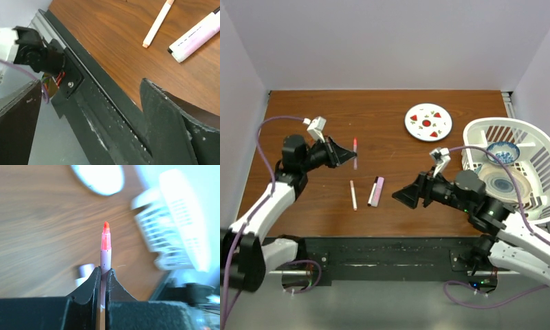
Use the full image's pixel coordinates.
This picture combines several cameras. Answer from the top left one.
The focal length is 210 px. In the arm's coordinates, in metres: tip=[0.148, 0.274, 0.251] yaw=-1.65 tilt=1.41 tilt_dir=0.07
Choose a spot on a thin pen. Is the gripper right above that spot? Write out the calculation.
Thin pen: pixel (160, 18)
Spot straight below the gripper: (203, 125)
Gap right in the image ≈ -0.028 m
Gap up in the image ≈ 0.199 m
Image right, in the arm's axes = (cos(yaw), sin(yaw)) = (cos(-1.65), sin(-1.65)) = (-0.079, -0.997)
Image up, in the arm's axes = (-sin(yaw), cos(yaw)) = (0.997, -0.079)
Move = gap right · image right + gap up · image up = -0.028 · (-0.079, -0.997) + 0.199 · (0.997, -0.079) = (0.201, 0.012) m
Target = tip + move = (0.148, 0.274) + (0.201, 0.012) = (0.349, 0.286) m
Length of the move = √(0.201² + 0.012²) = 0.201 m
Lined up (within 0.02 m)? 0.201 ≥ 0.02, so no
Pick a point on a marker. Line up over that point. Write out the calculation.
Marker: pixel (206, 31)
Spot straight below the gripper: (203, 125)
Gap right in the image ≈ 0.042 m
Gap up in the image ≈ 0.135 m
Image right, in the arm's axes = (cos(yaw), sin(yaw)) = (cos(-1.65), sin(-1.65)) = (-0.079, -0.997)
Image up, in the arm's axes = (-sin(yaw), cos(yaw)) = (0.997, -0.079)
Move = gap right · image right + gap up · image up = 0.042 · (-0.079, -0.997) + 0.135 · (0.997, -0.079) = (0.131, -0.053) m
Target = tip + move = (0.148, 0.274) + (0.131, -0.053) = (0.279, 0.221) m
Length of the move = √(0.131² + (-0.053)²) = 0.141 m
Lined up to begin with (within 0.02 m)? 0.141 ≥ 0.02, so no
